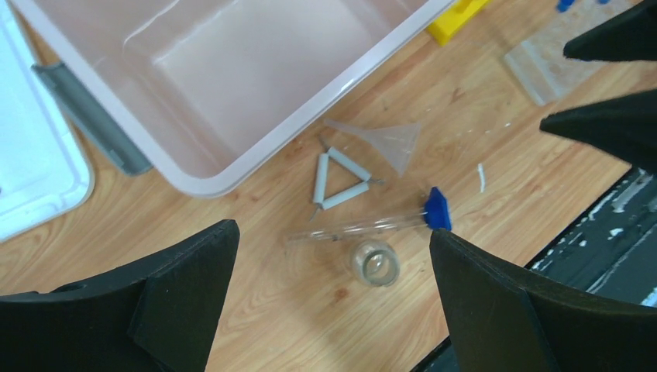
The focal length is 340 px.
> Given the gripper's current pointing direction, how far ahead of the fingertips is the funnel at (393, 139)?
20.8 cm or so.
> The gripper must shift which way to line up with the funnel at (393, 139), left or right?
Pretty sure it's right.
